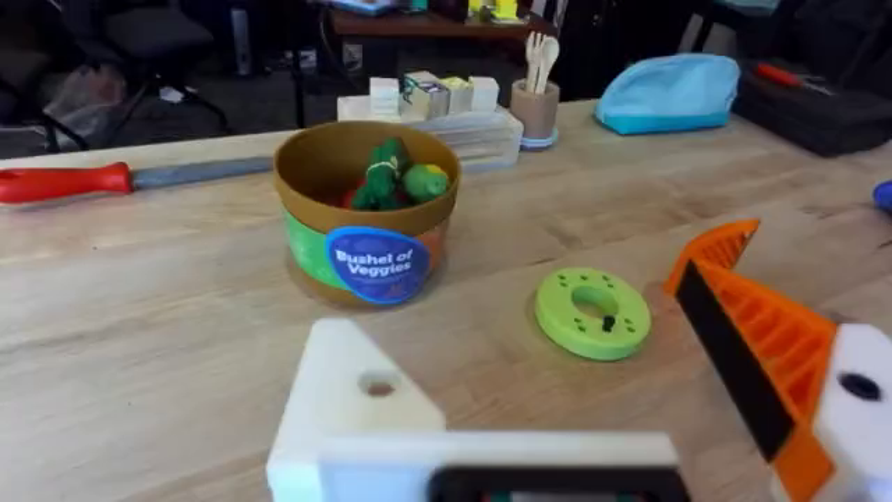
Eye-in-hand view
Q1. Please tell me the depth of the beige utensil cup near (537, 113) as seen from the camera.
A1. ~61.6 cm

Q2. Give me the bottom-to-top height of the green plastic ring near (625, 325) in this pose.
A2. ~2.3 cm

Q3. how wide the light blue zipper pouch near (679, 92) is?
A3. ~9.8 cm

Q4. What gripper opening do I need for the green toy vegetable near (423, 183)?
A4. ~2.8 cm

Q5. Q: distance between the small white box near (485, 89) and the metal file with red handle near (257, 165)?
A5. ~26.4 cm

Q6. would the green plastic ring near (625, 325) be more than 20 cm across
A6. No

